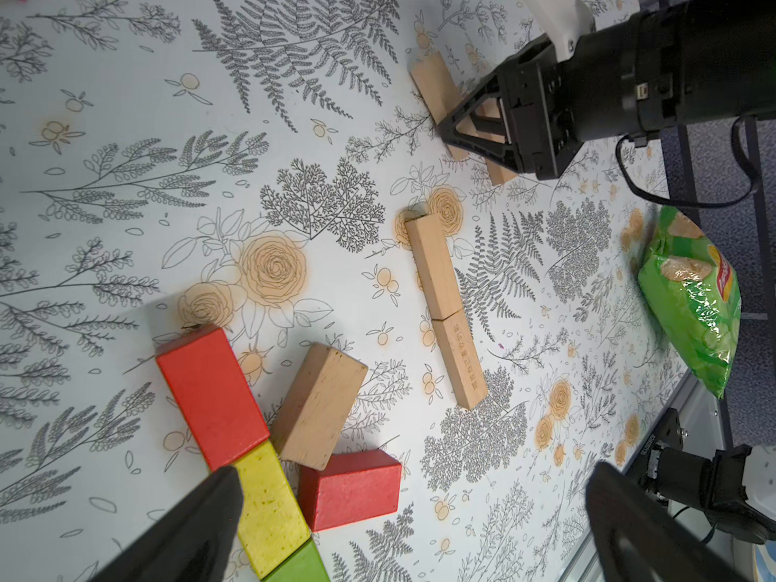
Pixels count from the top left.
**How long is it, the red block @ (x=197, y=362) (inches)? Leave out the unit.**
2.4

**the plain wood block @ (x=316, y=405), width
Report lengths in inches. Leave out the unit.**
1.5

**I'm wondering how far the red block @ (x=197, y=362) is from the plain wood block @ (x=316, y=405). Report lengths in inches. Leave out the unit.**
2.6

